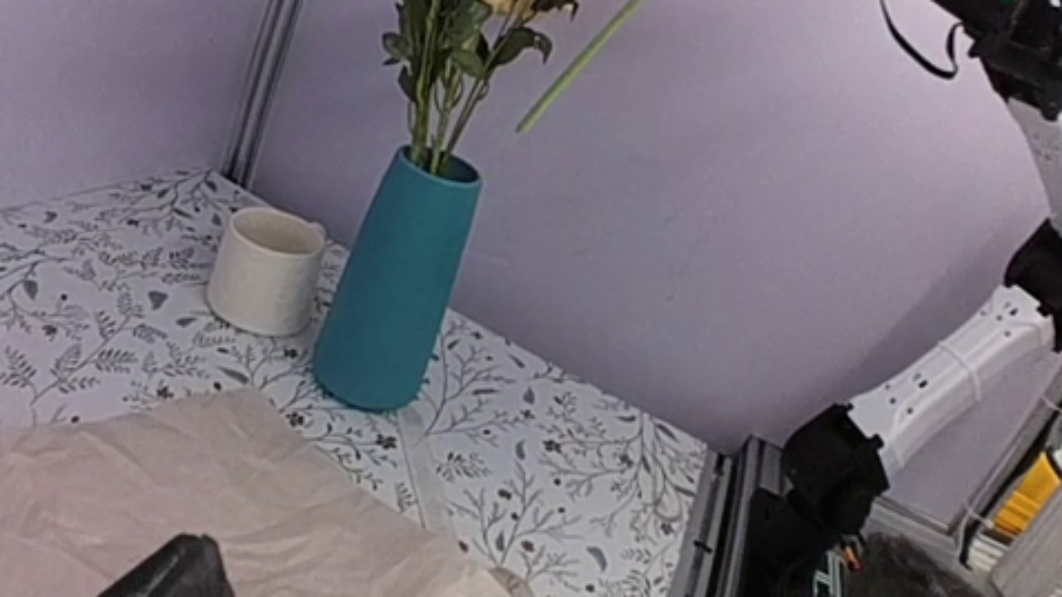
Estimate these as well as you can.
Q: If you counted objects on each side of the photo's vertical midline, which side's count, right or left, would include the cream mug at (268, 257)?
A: left
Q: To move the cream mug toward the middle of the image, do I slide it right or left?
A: right
